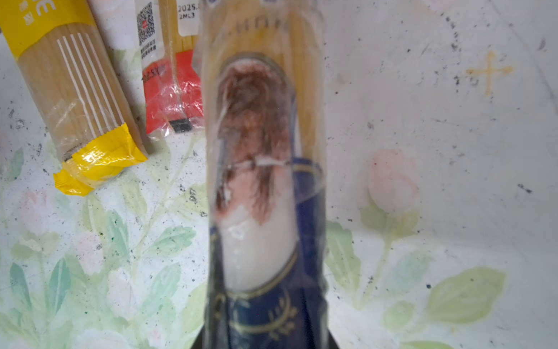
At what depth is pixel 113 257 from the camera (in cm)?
21.5

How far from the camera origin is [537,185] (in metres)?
0.17

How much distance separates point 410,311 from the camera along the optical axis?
17.6 centimetres

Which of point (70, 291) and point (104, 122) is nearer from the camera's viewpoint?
point (104, 122)

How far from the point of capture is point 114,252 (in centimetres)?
21.4

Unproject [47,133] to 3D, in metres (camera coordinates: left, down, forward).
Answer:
(0.233, -0.038, 0.228)

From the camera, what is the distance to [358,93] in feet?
0.60

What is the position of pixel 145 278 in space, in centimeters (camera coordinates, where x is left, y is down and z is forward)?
(12.2, 8.9, 20.9)

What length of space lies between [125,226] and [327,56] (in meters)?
0.22

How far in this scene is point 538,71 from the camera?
0.17 meters

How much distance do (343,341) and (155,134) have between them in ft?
0.72

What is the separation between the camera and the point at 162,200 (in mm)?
207

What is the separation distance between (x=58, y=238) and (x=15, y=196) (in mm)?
69

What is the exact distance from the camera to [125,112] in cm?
19.4

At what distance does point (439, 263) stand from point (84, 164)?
273mm

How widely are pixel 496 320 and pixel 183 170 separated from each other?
0.25m

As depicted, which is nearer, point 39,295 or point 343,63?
point 343,63

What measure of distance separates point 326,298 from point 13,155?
1.101 ft

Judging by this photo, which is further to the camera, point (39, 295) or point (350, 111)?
point (39, 295)

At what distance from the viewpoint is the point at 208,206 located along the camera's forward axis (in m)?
0.20

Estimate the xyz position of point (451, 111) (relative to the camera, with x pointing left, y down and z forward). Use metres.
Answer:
(-0.117, -0.040, 0.174)
